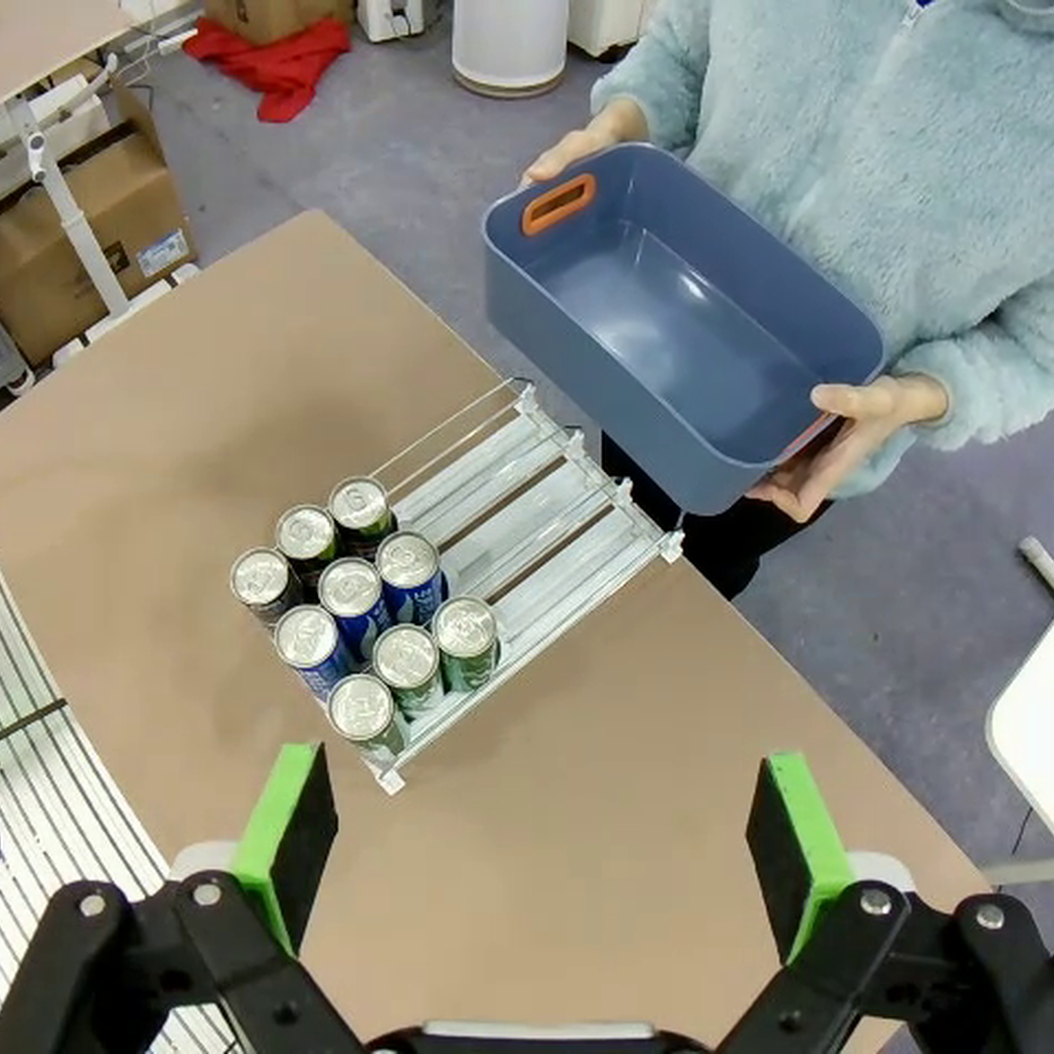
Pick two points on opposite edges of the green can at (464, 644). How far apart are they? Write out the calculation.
Real span ~ 4.5 cm
Endpoints: (440, 649), (496, 638)
Span in the image = sqrt((496 - 440)**2 + (649 - 638)**2) = 57 px
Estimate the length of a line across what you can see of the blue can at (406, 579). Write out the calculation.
Real span ~ 5.0 cm
Endpoints: (382, 587), (441, 570)
Span in the image = sqrt((441 - 382)**2 + (587 - 570)**2) = 61 px
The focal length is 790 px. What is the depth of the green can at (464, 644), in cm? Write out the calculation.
Distance = focal length * real span / span in the image = 790 * 4.5 / 57 = 62.4 cm
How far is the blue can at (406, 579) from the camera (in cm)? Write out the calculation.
Distance = focal length * real span / span in the image = 790 * 5.0 / 61 = 64.8 cm
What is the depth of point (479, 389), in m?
0.88
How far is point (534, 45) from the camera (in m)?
2.19
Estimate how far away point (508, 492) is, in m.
0.82
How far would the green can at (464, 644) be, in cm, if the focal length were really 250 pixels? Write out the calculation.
Distance = focal length * real span / span in the image = 250 * 4.5 / 57 = 19.7 cm
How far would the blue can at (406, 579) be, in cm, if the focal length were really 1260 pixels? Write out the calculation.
Distance = focal length * real span / span in the image = 1260 * 5.0 / 61 = 103.3 cm
